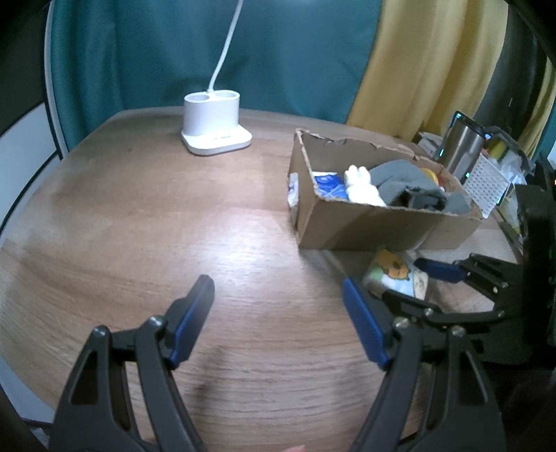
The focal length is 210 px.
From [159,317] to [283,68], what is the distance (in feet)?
1.594

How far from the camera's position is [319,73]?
0.383 m

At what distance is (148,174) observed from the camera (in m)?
0.240

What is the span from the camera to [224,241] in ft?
0.626

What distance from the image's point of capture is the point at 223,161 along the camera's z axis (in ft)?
0.915

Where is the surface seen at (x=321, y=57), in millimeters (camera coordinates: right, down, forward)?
(94, -362, 350)

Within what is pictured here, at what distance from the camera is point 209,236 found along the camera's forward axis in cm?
19.2

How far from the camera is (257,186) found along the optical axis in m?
0.254

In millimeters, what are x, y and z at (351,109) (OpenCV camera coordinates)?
(185, -290, 459)

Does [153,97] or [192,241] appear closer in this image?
[192,241]

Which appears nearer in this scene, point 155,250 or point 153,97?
point 155,250

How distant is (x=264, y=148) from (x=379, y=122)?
0.365 meters

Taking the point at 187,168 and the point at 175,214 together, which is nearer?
the point at 175,214

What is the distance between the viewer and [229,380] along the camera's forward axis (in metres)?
0.113

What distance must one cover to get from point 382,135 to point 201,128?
1.530 ft

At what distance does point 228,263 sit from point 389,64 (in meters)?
0.529

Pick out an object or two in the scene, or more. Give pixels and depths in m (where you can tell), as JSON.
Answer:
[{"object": "pack", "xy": [396, 273], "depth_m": 0.165}, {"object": "steel tumbler", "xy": [464, 148]}, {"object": "white perforated basket", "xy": [490, 183]}, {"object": "table", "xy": [139, 226], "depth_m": 0.184}]

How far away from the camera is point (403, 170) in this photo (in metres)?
0.229
